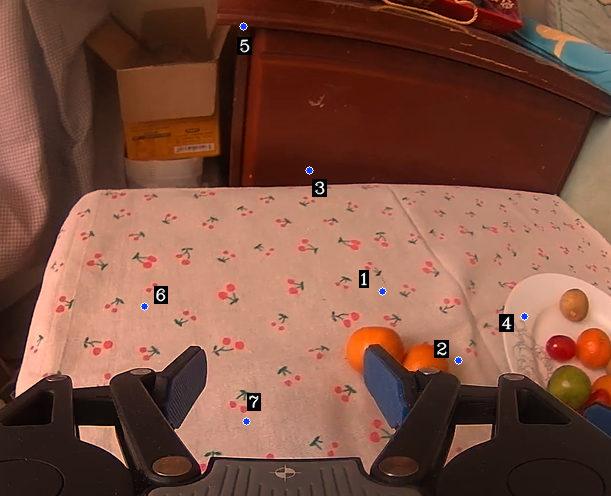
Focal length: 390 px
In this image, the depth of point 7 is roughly 18.4 cm.
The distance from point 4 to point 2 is 7.5 cm.
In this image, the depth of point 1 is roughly 27.2 cm.
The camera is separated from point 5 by 29.1 cm.
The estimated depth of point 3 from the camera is 38.5 cm.
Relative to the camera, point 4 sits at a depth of 25.9 cm.
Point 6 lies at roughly 22.7 cm from the camera.
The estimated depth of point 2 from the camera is 23.2 cm.
